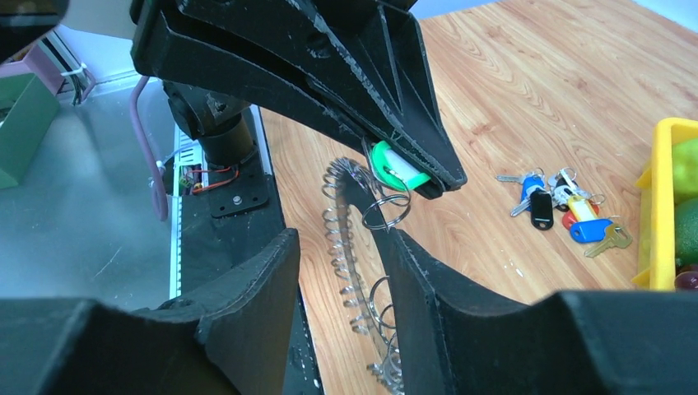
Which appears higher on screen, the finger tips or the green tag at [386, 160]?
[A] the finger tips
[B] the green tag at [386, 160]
[B] the green tag at [386, 160]
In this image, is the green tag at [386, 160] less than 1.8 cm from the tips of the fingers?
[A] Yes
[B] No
[B] No
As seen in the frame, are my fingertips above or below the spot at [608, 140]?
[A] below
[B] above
[A] below
